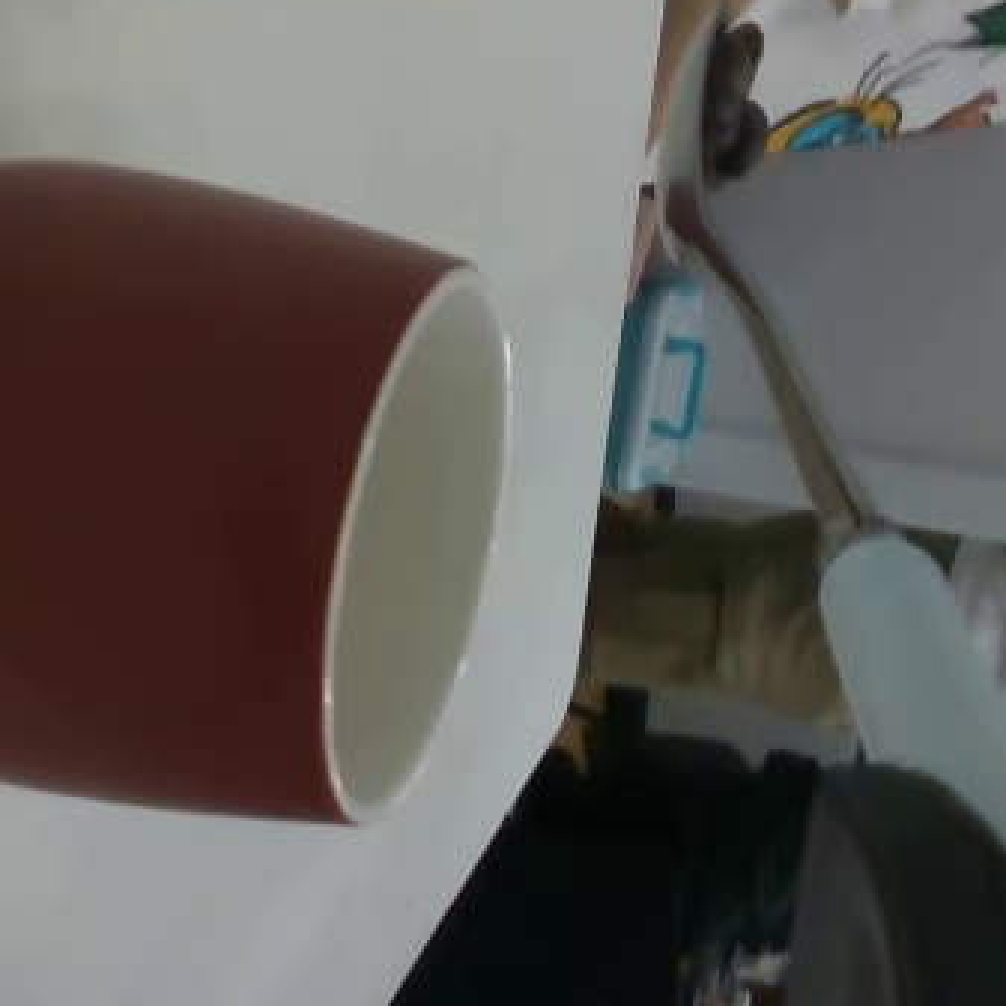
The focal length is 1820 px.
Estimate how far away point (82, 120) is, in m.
0.322
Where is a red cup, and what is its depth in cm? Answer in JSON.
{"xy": [138, 449], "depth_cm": 22.7}
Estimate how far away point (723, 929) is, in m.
2.720
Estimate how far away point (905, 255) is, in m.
1.619
